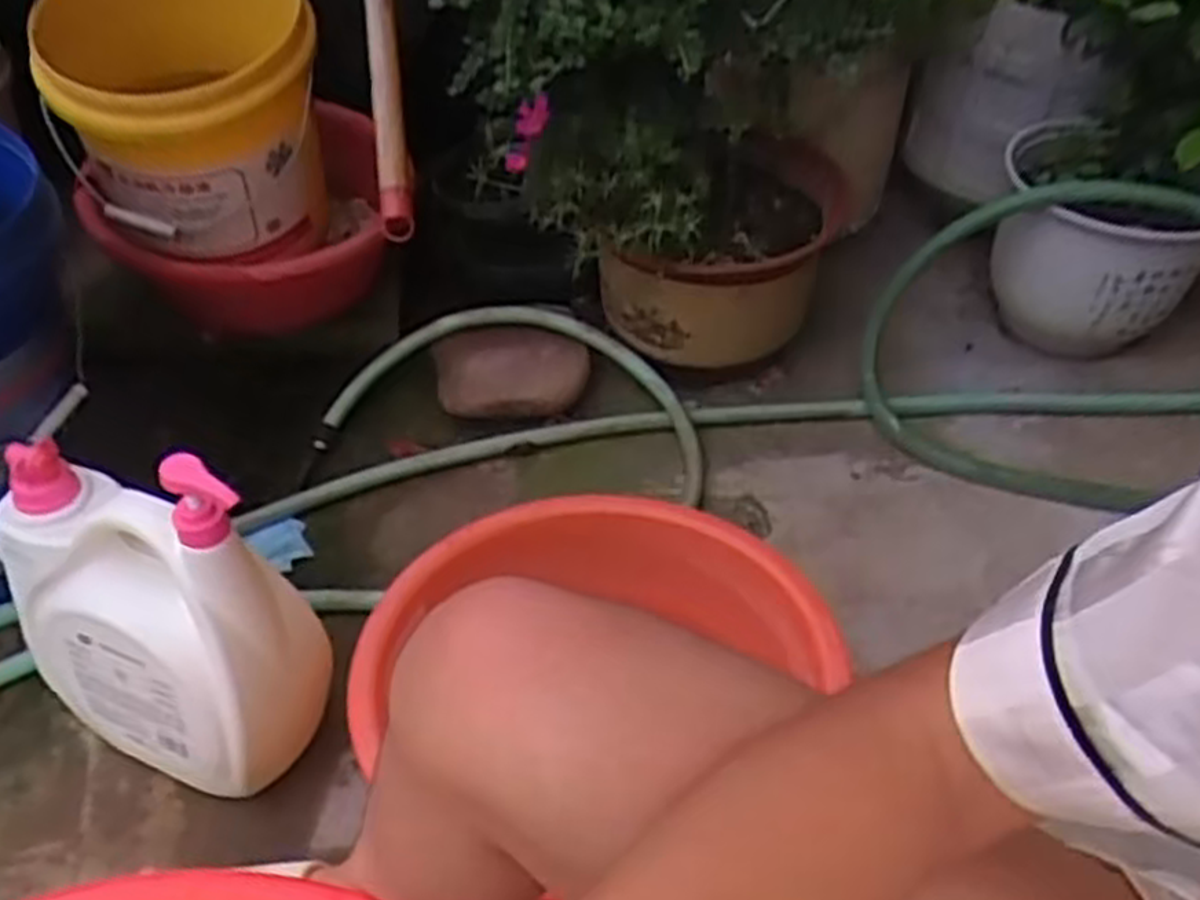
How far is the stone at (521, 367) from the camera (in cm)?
117.8
